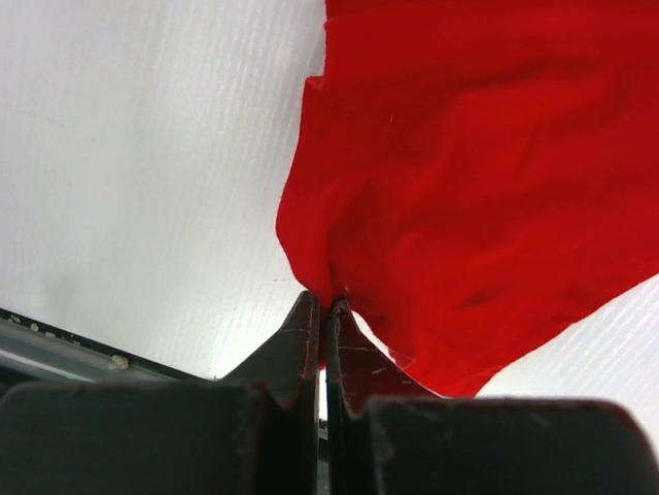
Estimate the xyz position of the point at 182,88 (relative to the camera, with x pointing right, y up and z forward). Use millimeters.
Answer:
(-54, 58, 161)

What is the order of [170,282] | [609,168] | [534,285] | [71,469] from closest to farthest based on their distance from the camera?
[71,469]
[609,168]
[534,285]
[170,282]

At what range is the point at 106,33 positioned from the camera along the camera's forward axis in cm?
15.4

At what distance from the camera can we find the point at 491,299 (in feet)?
0.58

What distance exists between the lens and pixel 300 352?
0.09m

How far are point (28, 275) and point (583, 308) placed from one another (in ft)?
0.80

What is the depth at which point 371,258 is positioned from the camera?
16.6 cm

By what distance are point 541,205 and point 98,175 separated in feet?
0.56

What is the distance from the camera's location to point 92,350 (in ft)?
0.71

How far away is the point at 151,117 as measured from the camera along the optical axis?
6.54 inches

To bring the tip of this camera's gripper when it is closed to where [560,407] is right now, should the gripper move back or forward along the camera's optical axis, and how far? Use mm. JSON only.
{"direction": "back", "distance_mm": 116}

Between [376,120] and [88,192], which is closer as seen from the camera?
[376,120]

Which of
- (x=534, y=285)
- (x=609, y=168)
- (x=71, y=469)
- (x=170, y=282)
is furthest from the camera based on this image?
(x=170, y=282)

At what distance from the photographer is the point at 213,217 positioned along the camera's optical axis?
0.18 metres

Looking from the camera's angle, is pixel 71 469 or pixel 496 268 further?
pixel 496 268

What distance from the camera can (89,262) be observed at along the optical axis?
196 millimetres

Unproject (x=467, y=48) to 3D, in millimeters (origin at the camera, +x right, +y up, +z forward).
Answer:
(44, 63, 142)

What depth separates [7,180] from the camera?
0.18m

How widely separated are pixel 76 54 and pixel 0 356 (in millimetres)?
154

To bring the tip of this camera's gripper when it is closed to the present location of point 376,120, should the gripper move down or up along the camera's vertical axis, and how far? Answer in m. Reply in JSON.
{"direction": "up", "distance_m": 0.064}

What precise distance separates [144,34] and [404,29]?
0.09 metres

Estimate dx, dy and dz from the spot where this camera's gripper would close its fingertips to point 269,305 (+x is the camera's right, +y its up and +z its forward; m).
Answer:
(-0.024, -0.007, 0.050)

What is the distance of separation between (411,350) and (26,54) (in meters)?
0.18

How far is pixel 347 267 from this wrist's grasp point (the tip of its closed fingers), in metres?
0.02

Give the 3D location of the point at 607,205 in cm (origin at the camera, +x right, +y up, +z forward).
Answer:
(9.8, 1.5, 15.8)

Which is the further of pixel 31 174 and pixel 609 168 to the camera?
pixel 31 174
